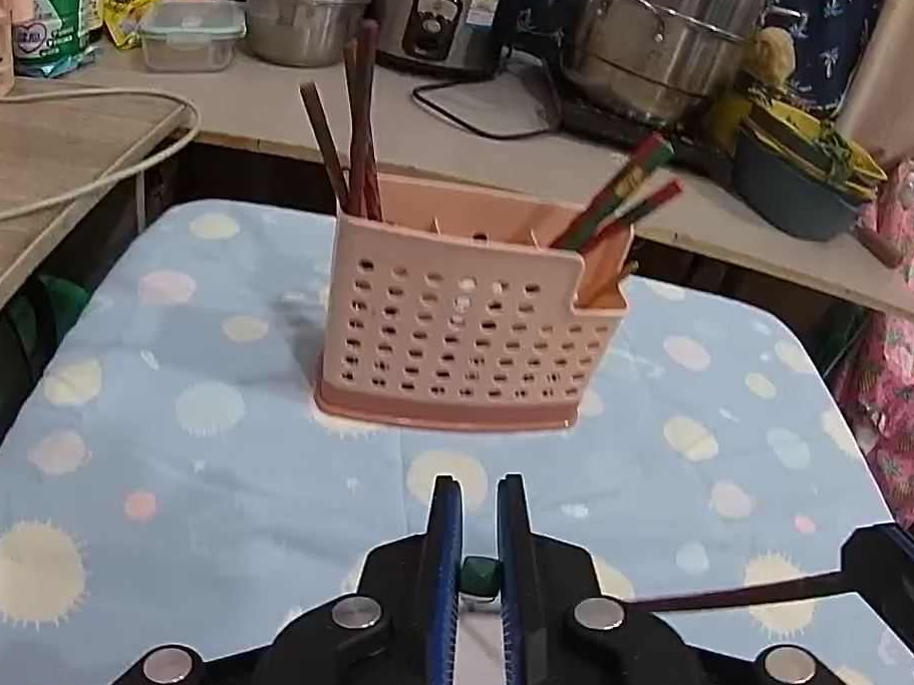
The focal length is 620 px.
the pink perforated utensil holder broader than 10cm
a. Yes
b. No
a
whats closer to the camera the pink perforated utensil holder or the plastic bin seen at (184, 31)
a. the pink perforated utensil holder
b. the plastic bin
a
